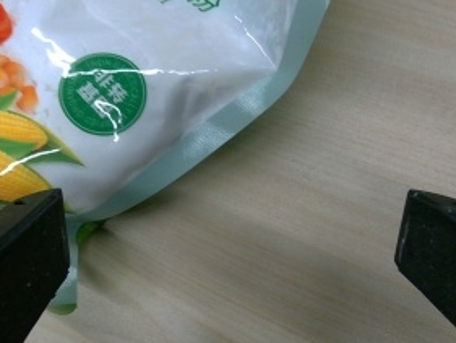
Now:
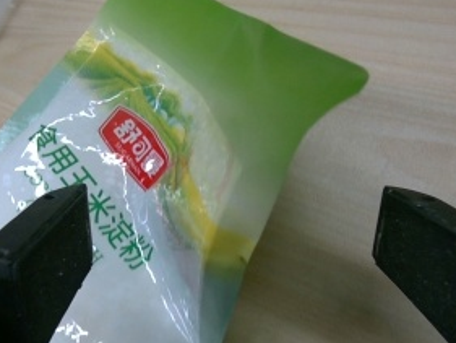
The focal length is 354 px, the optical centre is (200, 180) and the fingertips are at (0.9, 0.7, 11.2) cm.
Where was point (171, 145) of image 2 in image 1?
out of view
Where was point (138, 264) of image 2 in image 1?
[208, 8]
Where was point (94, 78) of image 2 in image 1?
out of view
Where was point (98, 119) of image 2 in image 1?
out of view
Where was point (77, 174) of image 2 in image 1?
out of view
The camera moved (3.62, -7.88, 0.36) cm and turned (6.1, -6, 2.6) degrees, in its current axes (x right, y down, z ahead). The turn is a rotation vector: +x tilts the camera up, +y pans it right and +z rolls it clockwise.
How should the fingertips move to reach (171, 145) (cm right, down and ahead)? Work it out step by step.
Match in image 1: out of view, so can't triangulate
Depth by eye ≈ 14.5 cm
Right of the camera = (x - centre x) * depth / focal length = (171 - 200) * 14.5 / 354 = -1.2 cm
Down from the camera = (y - centre y) * depth / focal length = (145 - 180) * 14.5 / 354 = -1.4 cm
From the fingertips = (right, down, depth) - fingertips = (-1.2, -1.4, 14.5) - (0.9, 0.7, 11.2) = (-2.1, -2.1, 3.3) cm
Between the fingers? no
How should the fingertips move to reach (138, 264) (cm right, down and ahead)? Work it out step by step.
Match in image 1: (208, 8)
Lens distortion: small
Corrected for the turn = (208, 8) rotated by (-6.1, 6, -2.6) degrees = (237, 51)
Disparity in y = 51 - 264 = -213 px
Pixels from centre = 51 - 180 = -129 px
Depth = (focal length * move down - pixels from centre * move ahead) / disparity = (354 * (-7.88) - (-129) * 0.36) / (-213) = (-2789.52 - (-46.44)) / (-213) = -2743.08 / (-213) = 12.9 cm
Right of the camera = (x - centre x) * depth / focal length = (138 - 200) * 12.9 / 354 = -2.3 cm
Down from the camera = (y - centre y) * depth / focal length = (264 - 180) * 12.9 / 354 = 3.1 cm
From the fingertips = (right, down, depth) - fingertips = (-2.3, 3.1, 12.9) - (0.9, 0.7, 11.2) = (-3.2, 2.4, 1.7) cm
Between the fingers? no
